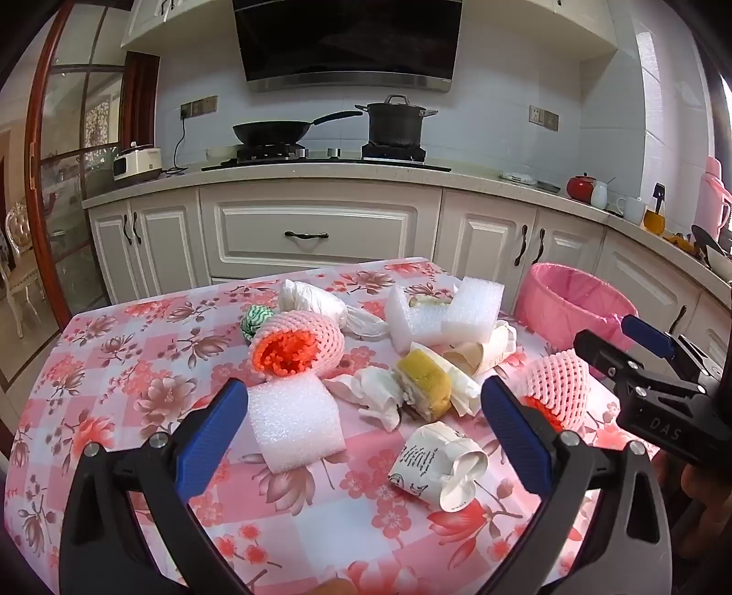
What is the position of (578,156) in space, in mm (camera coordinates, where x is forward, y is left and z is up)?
(1008, -1117, 757)

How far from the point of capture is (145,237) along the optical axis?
83.5 centimetres

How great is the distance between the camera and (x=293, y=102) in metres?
1.059

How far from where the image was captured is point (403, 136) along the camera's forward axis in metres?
0.833

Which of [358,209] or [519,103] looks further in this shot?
[519,103]

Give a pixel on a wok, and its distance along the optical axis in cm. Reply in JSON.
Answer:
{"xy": [275, 131], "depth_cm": 83.8}

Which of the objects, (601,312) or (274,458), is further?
(601,312)

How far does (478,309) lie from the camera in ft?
0.915

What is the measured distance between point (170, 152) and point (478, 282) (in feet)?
5.675

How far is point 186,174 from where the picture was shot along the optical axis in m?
0.697

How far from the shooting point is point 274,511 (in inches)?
6.50

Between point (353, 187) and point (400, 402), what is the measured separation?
0.619 m

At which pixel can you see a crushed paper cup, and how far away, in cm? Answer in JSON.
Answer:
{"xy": [435, 467], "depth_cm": 16.4}

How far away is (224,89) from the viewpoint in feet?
3.321

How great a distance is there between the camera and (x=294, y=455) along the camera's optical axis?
0.191 metres

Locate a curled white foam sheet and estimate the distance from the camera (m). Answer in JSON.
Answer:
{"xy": [293, 424], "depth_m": 0.191}

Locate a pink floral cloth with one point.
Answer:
[114,366]

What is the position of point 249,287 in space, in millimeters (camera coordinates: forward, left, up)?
(480, 208, 25)

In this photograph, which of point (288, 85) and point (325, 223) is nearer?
point (325, 223)

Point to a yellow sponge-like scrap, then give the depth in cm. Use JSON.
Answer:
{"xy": [423, 382], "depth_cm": 22.1}

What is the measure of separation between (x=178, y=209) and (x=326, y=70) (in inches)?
32.81

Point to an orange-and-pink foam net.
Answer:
[293, 343]

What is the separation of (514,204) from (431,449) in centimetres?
74.1
